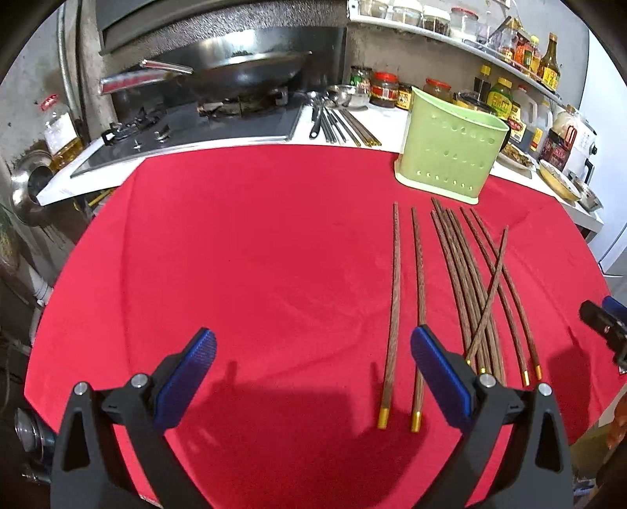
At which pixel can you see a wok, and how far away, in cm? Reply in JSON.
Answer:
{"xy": [234, 70], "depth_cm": 33.3}

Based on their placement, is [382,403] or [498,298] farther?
[498,298]

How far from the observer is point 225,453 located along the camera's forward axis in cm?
12.1

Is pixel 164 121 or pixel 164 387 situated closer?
pixel 164 387

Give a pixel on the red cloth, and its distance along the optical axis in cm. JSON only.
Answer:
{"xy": [243, 255], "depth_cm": 23.0}

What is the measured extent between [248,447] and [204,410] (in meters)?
0.042

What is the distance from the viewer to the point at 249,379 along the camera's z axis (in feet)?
0.520

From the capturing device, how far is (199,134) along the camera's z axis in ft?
1.384

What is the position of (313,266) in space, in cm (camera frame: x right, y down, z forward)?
(0.1, 0.2, 22.3)

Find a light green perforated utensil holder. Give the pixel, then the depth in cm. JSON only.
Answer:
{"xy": [450, 147], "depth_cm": 25.1}

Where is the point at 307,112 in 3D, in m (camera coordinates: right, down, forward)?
(-0.012, -0.374, 0.517)

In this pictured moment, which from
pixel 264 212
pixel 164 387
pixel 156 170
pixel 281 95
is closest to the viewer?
pixel 164 387

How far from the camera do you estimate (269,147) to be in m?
0.372

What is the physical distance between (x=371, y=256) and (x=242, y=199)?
0.170 meters

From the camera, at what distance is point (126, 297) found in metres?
0.192

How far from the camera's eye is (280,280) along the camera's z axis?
0.213 meters

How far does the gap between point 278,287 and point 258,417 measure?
0.362 feet

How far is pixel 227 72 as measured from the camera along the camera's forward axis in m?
0.334

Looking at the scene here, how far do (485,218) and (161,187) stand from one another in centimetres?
48.7

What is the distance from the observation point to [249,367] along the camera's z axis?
0.539ft
